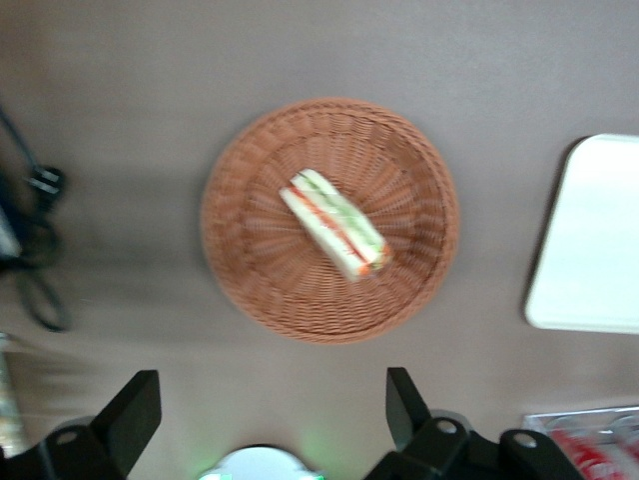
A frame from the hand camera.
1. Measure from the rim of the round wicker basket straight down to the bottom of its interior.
around 4.5 centimetres
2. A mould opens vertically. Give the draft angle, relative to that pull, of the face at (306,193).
around 42 deg
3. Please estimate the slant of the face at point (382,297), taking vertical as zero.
around 40 deg
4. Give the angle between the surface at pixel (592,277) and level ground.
around 0 deg
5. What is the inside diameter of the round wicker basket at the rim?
around 27.6 centimetres
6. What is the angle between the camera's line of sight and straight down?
around 19 deg
